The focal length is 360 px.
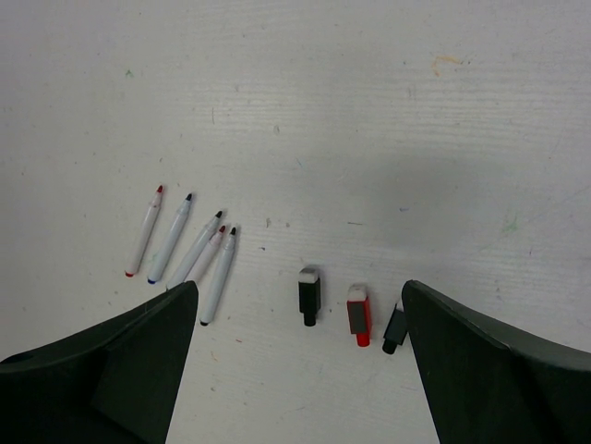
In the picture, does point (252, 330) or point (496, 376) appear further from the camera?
point (252, 330)

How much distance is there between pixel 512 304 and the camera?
0.218 metres

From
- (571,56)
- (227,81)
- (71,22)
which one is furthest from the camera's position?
(71,22)

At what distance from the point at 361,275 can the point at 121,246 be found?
209 millimetres

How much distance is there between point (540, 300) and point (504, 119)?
107 mm

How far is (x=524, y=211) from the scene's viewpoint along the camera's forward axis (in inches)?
8.10

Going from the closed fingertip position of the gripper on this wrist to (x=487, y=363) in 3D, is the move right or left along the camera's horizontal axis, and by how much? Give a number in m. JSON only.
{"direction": "right", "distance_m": 0.043}

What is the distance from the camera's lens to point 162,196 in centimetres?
28.8

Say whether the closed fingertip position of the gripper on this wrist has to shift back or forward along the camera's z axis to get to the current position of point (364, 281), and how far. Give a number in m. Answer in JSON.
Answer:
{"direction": "forward", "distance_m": 0.097}

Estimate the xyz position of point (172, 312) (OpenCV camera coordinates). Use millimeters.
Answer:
(-43, 28, 120)

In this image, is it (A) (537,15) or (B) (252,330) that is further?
(B) (252,330)

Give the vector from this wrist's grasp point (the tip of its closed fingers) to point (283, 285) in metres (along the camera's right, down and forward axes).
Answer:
(-0.012, 0.024, 0.118)

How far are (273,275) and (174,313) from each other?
0.150m

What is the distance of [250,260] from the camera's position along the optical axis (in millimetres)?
273

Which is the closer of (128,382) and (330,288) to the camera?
(128,382)

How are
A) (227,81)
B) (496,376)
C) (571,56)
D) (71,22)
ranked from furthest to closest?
(71,22), (227,81), (571,56), (496,376)

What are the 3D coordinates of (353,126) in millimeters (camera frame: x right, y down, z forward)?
(32, -64, 228)

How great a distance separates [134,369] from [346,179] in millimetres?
174

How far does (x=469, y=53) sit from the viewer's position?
19.9cm

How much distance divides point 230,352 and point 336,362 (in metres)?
0.090

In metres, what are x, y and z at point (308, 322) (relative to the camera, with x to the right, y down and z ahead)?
(0.004, 0.067, 0.256)

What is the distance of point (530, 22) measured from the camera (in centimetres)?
18.8

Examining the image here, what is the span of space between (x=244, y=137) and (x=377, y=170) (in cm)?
9.6

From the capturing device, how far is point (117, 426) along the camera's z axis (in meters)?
0.084

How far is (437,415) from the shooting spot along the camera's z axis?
4.41 inches

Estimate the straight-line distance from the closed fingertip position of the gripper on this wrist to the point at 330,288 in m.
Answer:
0.111

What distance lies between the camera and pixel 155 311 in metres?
0.107
